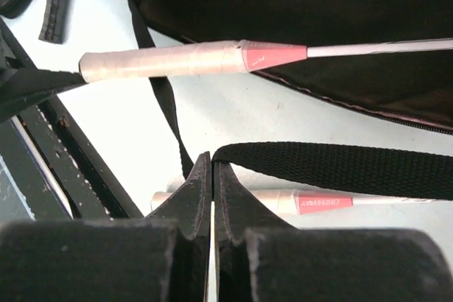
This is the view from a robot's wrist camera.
### Can you confirm whether the racket handle at column 244, row 55 is narrower than 4 cm? Write 1 for yes and 0 for no.
1

### In the wrist camera's frame, what's the left/right, up/down and forward/back translation from the black webbing strap at column 340, row 167 to the racket handle at column 244, row 55?
2.6 cm to the left, 6.8 cm up, 11.3 cm forward

